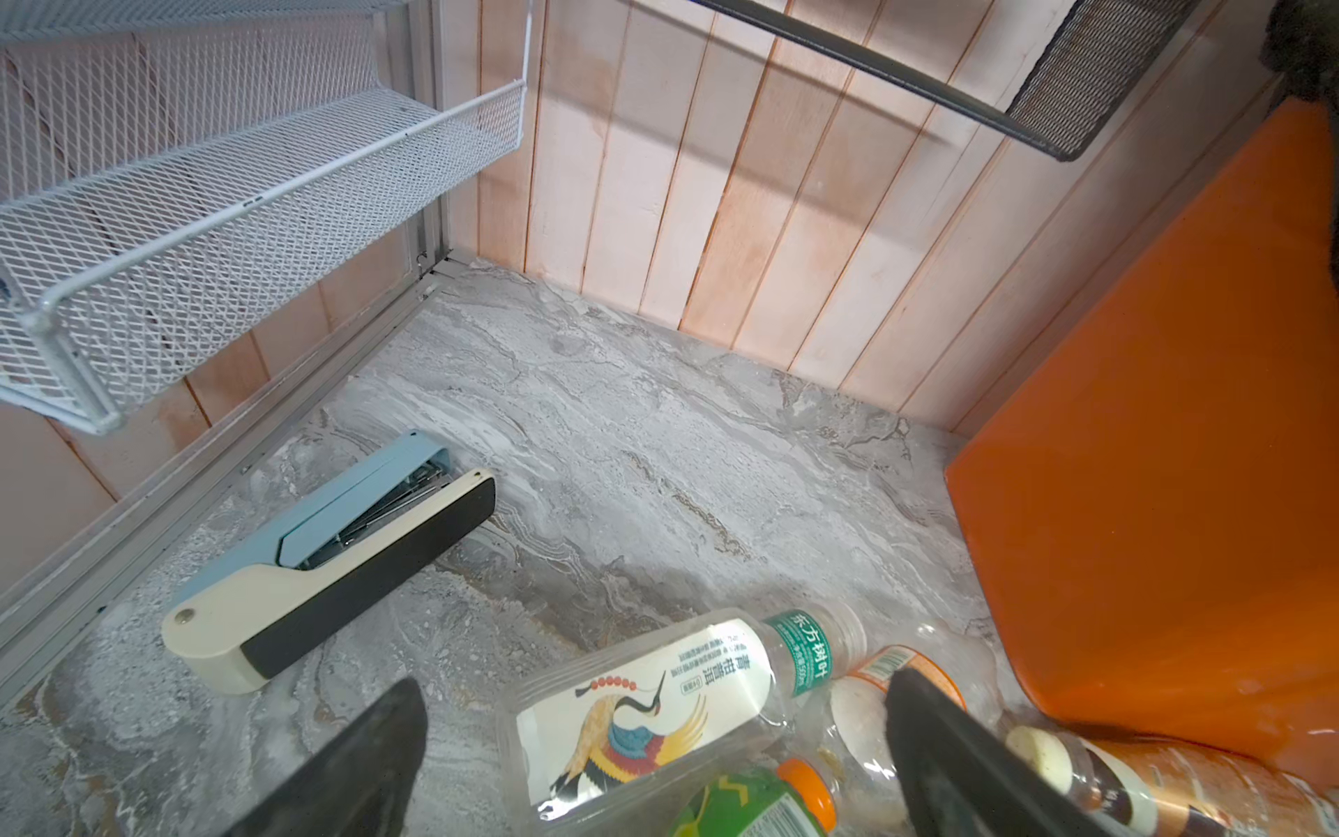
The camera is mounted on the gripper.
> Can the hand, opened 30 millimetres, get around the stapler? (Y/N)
N.
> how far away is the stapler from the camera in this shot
219 millimetres.
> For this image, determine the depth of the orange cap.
221 millimetres.
